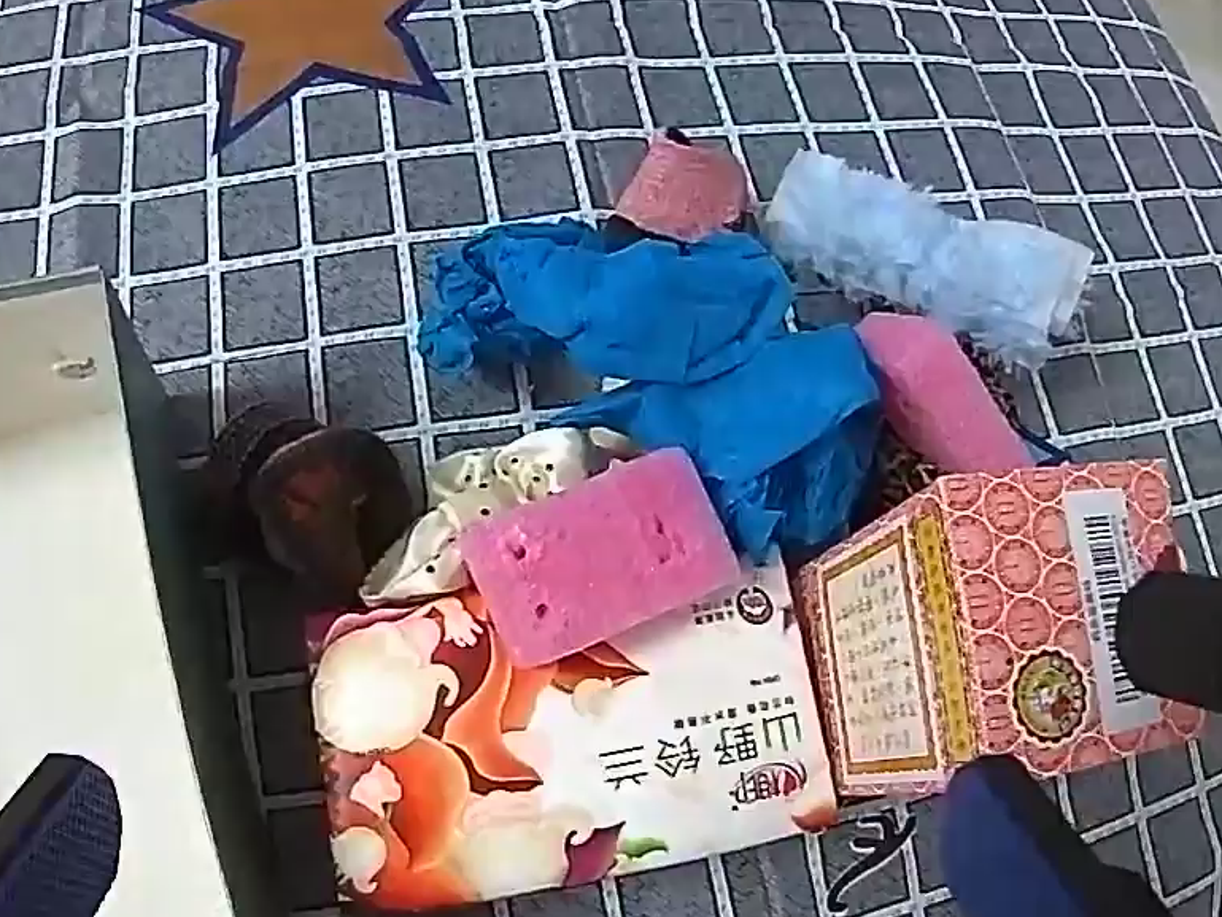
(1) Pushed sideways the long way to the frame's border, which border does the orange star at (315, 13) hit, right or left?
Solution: right
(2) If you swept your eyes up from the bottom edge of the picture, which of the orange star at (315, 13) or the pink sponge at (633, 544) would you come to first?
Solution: the pink sponge
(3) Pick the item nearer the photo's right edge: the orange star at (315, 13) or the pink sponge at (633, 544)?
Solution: the pink sponge
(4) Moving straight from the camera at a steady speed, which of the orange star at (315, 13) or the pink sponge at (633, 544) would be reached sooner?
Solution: the pink sponge
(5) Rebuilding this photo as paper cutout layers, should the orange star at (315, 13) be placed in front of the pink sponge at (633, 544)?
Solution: no
